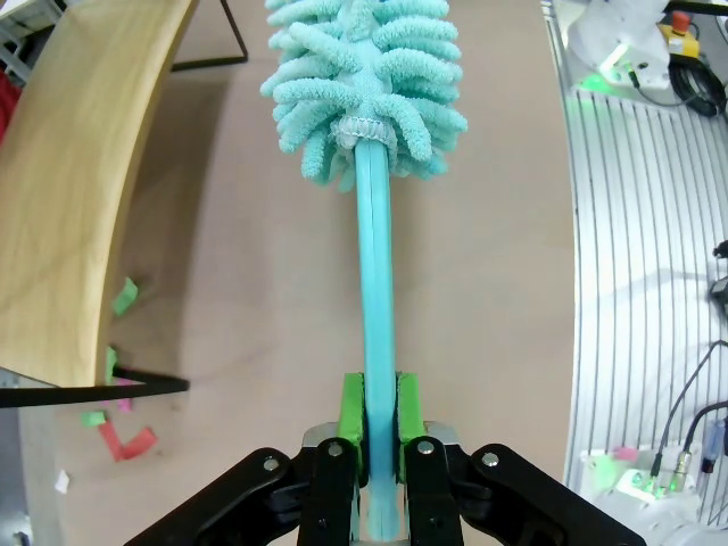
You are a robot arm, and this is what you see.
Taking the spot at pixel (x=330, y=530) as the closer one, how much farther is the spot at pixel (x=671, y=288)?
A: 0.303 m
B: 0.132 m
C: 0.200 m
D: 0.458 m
D: 0.458 m

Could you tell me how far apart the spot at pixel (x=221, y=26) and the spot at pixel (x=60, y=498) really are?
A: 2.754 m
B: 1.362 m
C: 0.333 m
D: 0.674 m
D: 0.674 m

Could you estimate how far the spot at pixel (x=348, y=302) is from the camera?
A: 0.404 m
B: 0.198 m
A: 0.404 m

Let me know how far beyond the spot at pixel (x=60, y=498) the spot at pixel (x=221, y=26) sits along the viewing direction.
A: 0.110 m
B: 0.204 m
A: 0.110 m

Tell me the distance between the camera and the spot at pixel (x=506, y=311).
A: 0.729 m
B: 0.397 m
B: 0.397 m

